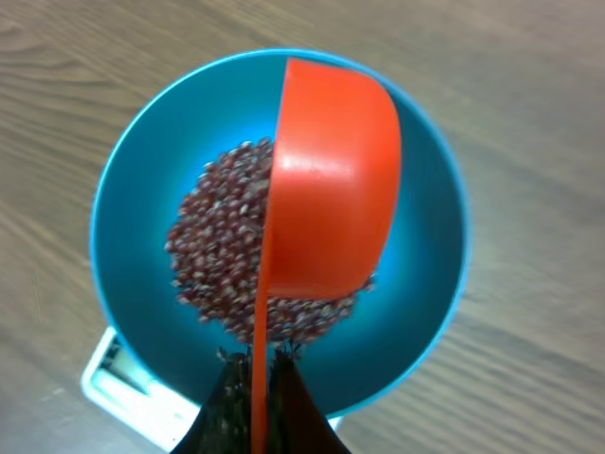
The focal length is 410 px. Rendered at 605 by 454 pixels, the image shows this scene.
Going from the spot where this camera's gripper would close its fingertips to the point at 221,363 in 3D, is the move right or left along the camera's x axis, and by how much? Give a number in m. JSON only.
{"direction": "left", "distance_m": 0.034}

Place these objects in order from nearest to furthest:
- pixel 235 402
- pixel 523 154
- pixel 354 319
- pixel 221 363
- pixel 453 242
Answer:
pixel 235 402 < pixel 453 242 < pixel 221 363 < pixel 354 319 < pixel 523 154

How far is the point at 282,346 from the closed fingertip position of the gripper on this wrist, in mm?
134

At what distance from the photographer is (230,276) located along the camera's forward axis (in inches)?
8.74

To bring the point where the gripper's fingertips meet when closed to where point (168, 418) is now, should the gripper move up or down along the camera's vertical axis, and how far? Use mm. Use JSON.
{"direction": "down", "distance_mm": 85}

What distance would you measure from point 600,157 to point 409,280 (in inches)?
7.00

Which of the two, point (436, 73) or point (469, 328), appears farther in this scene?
point (436, 73)

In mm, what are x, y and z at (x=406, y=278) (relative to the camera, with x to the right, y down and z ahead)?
(53, 26, 217)

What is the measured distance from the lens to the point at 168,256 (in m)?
0.23

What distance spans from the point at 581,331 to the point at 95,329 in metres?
0.32

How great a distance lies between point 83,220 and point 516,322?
0.991ft

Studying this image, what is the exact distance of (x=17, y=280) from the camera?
0.910ft

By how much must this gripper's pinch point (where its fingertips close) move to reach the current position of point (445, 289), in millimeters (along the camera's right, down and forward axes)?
(69, -8, 86)

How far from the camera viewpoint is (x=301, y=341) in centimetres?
22.7

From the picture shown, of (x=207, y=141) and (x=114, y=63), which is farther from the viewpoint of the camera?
(x=114, y=63)

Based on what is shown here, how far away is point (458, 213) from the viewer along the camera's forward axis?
7.09 inches

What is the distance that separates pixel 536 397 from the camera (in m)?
0.27

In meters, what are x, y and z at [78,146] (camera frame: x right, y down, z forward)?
(-0.167, -0.060, 0.292)

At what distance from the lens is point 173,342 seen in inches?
7.84

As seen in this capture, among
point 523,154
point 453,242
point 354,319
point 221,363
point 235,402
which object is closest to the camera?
point 235,402

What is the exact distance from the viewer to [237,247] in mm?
222

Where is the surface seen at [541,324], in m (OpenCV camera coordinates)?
(0.152, 0.062, 0.272)

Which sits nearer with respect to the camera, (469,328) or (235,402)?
(235,402)

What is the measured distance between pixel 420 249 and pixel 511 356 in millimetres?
117

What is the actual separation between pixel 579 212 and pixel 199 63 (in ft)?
0.93

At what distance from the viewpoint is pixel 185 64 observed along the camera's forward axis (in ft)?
0.98

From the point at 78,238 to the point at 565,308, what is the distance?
33.1 cm
